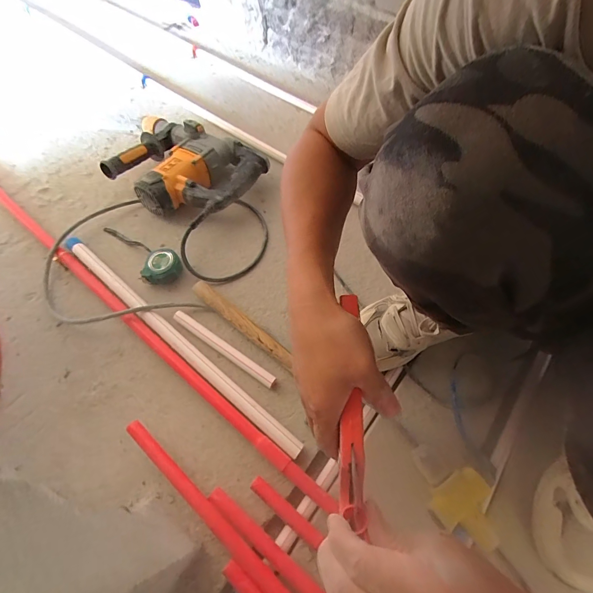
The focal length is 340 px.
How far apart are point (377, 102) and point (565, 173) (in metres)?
0.197

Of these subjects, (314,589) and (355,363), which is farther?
(314,589)

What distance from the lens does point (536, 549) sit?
0.443 meters

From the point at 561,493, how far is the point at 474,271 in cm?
44.8

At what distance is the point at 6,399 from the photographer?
53.1 cm

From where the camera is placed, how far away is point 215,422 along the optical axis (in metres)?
0.523

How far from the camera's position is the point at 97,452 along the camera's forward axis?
1.637 ft

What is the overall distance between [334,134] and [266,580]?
51.8 cm

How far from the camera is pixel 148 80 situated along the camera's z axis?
3.236ft

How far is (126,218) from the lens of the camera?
0.722 metres

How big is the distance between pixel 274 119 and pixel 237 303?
59.0 cm

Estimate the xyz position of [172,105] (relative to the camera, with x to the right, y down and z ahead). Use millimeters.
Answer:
(-347, -536, 947)

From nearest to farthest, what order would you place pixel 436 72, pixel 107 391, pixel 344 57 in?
pixel 436 72, pixel 107 391, pixel 344 57

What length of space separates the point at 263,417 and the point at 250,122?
31.25 inches

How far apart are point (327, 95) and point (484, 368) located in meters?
0.910

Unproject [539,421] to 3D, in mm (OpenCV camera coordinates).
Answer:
(380, 195, 529)

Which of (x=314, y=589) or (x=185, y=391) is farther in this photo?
(x=185, y=391)

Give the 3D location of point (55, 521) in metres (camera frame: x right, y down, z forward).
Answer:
(-0.172, 0.161, 0.241)

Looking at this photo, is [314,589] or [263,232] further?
[263,232]

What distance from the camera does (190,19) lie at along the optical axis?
1231 millimetres

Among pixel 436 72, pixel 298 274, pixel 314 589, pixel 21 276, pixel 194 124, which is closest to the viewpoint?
pixel 436 72

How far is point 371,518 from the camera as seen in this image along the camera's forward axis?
26.1cm

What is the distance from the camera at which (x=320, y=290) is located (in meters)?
0.303
